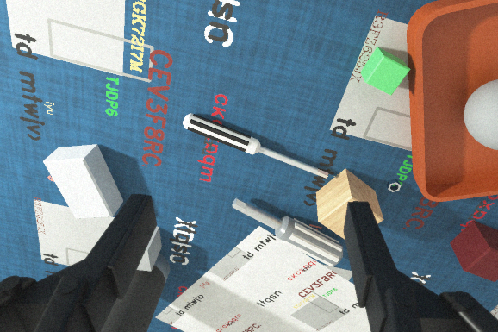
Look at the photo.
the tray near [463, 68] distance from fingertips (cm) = 19.2
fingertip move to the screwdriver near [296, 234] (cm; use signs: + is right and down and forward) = [2.6, 14.1, 12.3]
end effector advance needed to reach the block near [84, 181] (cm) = 12.4
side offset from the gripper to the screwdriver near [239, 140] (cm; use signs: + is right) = -2.1
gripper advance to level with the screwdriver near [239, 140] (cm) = 13.0
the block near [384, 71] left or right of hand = right
